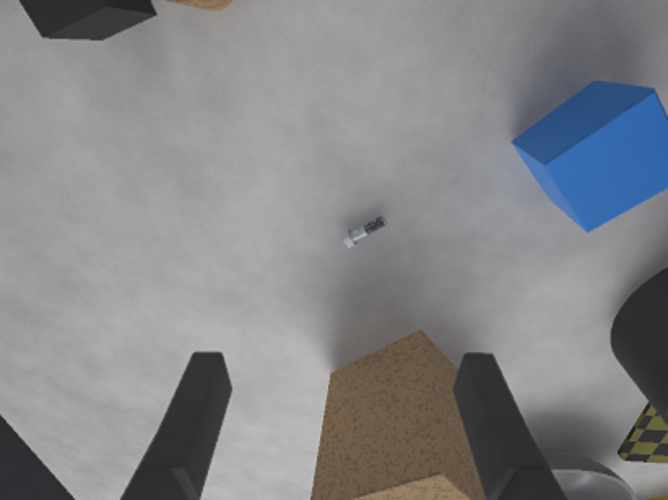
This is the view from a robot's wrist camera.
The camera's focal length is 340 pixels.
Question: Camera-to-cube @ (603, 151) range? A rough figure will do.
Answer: 5 inches

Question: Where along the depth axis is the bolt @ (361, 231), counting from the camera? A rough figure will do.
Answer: 7 inches

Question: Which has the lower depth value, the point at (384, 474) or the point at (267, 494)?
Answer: the point at (384, 474)

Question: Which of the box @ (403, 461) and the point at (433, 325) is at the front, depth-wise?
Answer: the box @ (403, 461)

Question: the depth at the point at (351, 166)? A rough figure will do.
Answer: 7 inches

